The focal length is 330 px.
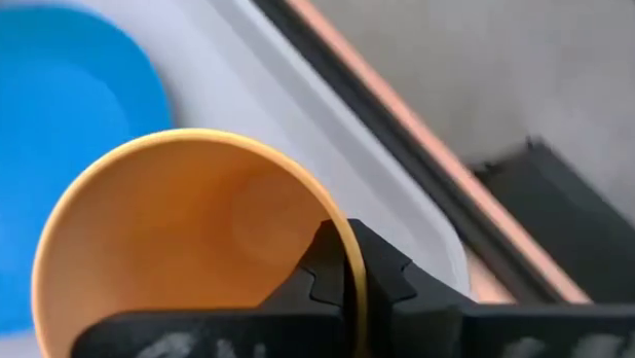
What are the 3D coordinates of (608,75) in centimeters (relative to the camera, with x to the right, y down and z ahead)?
(79.2, -28.0, 91.5)

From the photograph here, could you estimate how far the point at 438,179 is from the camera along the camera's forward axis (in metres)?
0.205

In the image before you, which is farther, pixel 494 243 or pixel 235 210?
pixel 494 243

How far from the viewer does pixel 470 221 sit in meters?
0.203

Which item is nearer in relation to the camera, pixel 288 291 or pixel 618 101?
pixel 288 291

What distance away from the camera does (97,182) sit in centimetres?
9.1

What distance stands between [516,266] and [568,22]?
3.493 ft

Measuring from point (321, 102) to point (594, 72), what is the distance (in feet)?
3.479

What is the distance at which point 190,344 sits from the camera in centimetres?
3.4

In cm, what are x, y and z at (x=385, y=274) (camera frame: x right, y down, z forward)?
(1.4, 2.0, 7.0)

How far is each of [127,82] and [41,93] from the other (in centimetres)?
7.4

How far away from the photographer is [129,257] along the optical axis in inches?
4.57

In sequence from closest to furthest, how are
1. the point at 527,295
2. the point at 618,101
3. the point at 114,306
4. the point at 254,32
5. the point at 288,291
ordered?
the point at 288,291 → the point at 114,306 → the point at 527,295 → the point at 254,32 → the point at 618,101

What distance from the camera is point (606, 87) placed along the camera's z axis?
91.0 centimetres

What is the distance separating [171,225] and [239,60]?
162 millimetres

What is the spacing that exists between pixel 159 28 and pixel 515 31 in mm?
1020

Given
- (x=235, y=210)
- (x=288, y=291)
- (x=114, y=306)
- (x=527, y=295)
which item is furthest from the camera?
(x=527, y=295)

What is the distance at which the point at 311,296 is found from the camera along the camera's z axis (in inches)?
2.37

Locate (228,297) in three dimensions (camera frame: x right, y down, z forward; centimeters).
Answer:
(-3.7, 5.0, 13.9)

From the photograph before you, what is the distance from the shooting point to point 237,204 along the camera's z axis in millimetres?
145

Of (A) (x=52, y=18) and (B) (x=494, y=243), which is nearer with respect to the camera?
(B) (x=494, y=243)

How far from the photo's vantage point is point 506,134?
0.901 meters

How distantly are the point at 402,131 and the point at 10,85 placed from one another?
0.970ft
